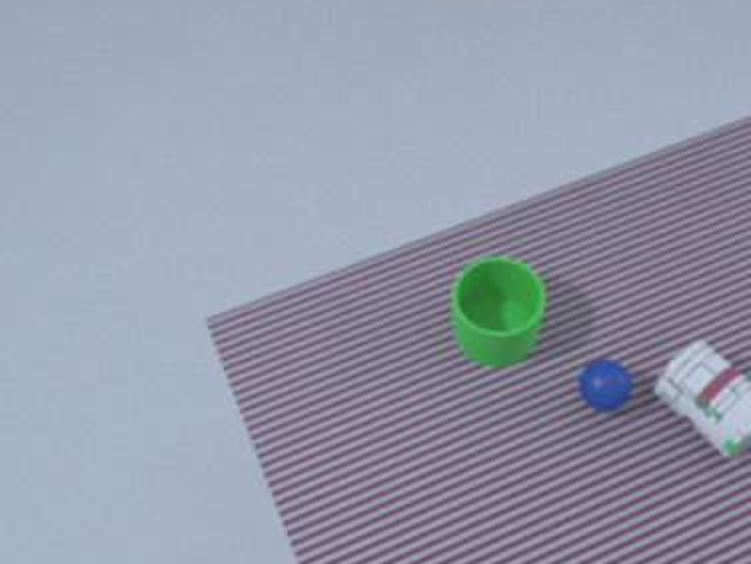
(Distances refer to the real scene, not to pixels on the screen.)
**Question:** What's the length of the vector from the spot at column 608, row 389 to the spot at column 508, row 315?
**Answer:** approximately 158 mm

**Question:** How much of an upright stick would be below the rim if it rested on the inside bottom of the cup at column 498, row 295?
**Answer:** approximately 71 mm

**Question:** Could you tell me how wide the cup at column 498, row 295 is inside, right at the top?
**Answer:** approximately 90 mm

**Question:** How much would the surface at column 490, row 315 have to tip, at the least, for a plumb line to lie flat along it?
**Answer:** approximately 90°

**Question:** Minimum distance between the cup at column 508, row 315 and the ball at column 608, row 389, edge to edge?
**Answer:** approximately 64 mm

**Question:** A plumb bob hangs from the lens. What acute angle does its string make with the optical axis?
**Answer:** approximately 33°

